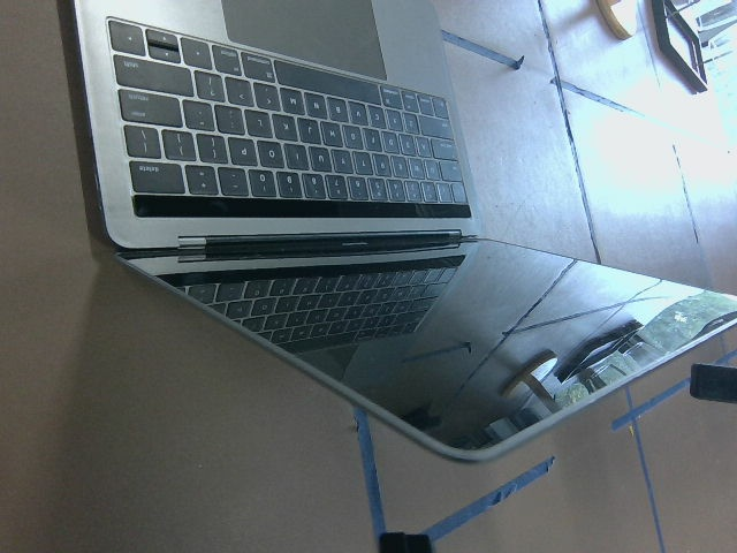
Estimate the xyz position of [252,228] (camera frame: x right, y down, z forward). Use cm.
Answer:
(-6.6, -2.9, 30.5)

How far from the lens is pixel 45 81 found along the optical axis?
9.90 inches

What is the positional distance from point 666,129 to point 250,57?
32.71 inches

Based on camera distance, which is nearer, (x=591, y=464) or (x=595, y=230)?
(x=591, y=464)

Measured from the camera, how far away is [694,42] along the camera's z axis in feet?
3.750

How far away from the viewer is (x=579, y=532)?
0.481 m

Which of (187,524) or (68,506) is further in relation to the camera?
(187,524)

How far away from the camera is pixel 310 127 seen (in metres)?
0.349

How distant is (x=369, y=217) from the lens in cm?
36.9

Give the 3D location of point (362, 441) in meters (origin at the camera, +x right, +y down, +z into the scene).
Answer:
(-0.004, 0.102, 0.337)

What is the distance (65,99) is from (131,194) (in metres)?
0.054

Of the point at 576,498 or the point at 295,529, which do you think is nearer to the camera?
the point at 295,529

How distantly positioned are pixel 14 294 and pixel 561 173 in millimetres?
540

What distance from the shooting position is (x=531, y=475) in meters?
0.449

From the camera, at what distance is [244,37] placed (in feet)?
1.075

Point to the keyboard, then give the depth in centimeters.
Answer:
(288, 127), 33.7 centimeters

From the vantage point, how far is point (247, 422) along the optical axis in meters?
0.287

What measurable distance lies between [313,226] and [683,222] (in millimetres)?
771
